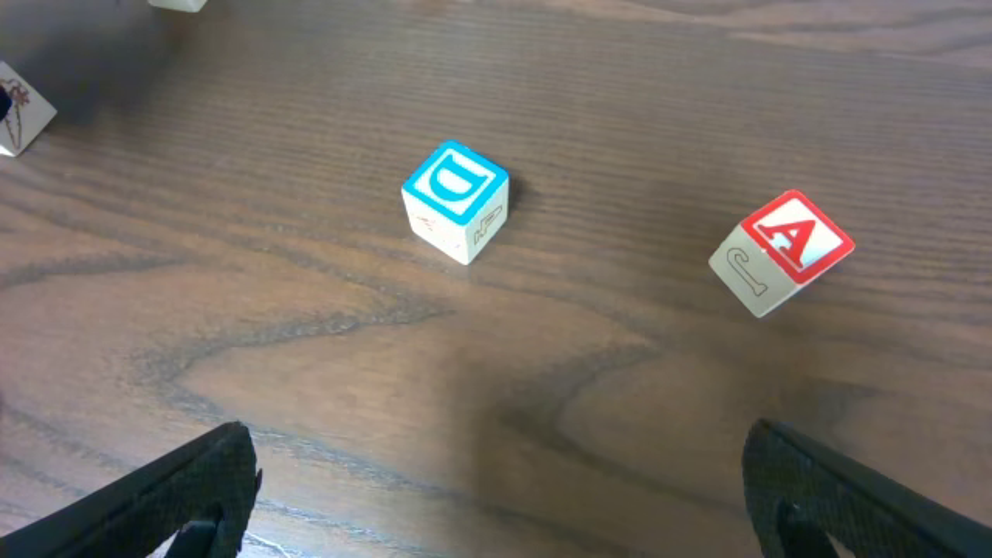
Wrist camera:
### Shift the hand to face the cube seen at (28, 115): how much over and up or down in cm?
Shift it 21.1 centimeters left and 4.4 centimeters up.

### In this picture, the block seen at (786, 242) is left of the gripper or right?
Easy: right.

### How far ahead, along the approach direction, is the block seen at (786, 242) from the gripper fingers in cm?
I'd say 9.1 centimeters.

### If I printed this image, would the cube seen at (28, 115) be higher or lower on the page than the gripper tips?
In the image, the cube seen at (28, 115) appears higher than the gripper tips.

